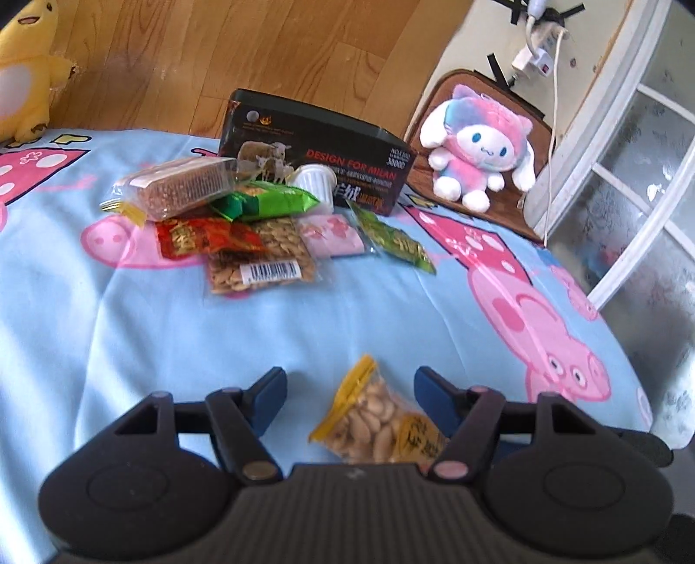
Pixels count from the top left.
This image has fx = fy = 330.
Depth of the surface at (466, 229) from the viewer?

approx. 17.9 inches

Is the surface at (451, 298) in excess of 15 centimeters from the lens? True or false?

true

